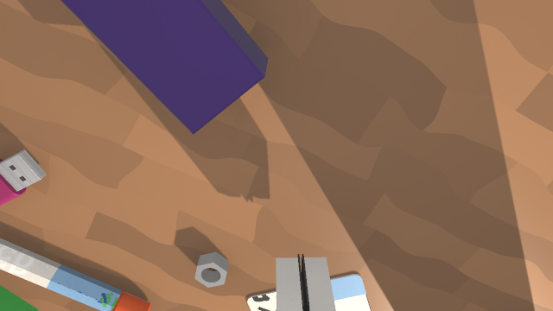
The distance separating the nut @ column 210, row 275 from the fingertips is 4.4 cm.
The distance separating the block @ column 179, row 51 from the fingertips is 9.4 cm.
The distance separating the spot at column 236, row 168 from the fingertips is 4.8 cm.
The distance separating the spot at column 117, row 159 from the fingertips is 8.3 cm.
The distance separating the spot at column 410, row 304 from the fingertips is 6.5 cm.
